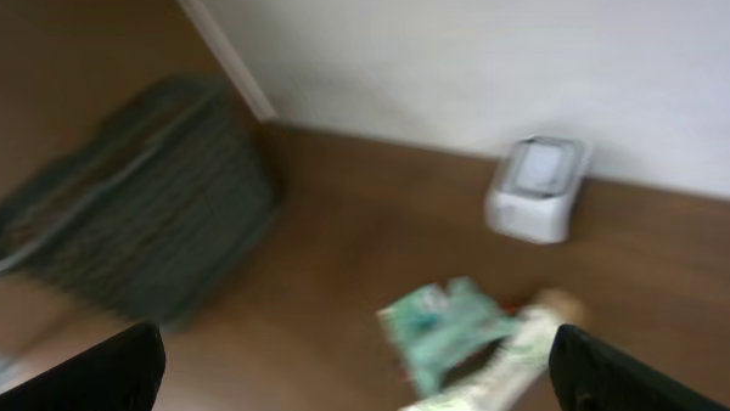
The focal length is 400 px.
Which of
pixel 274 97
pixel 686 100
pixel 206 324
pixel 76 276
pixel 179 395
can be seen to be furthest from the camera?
pixel 274 97

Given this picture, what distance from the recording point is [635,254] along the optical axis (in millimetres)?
470

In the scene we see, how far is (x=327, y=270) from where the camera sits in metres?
0.646

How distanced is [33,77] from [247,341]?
1.916ft

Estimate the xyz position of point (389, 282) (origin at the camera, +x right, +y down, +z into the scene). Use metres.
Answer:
(0.036, 0.113, 0.581)

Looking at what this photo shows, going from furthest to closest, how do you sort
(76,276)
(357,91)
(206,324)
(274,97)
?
(274,97)
(357,91)
(206,324)
(76,276)

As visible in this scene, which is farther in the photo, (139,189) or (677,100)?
(139,189)

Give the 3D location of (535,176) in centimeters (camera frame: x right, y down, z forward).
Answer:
(22.3, -3.7, 51.9)

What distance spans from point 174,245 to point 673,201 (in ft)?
2.313

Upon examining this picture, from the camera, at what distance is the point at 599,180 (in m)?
0.560

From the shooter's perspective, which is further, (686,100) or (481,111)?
(481,111)

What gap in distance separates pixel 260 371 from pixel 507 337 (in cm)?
34.7

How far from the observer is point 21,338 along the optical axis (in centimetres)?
82.4

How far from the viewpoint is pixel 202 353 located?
628 mm

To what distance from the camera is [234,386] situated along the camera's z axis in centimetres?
56.2

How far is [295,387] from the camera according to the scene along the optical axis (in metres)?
0.524

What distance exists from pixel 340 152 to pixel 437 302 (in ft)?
1.539

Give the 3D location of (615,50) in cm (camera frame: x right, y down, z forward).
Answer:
(28.3, -17.6, 44.8)

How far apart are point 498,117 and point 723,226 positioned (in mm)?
309

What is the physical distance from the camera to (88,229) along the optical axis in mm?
523

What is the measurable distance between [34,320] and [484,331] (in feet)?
3.089

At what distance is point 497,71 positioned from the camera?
567mm

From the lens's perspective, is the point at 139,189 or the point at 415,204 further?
the point at 415,204
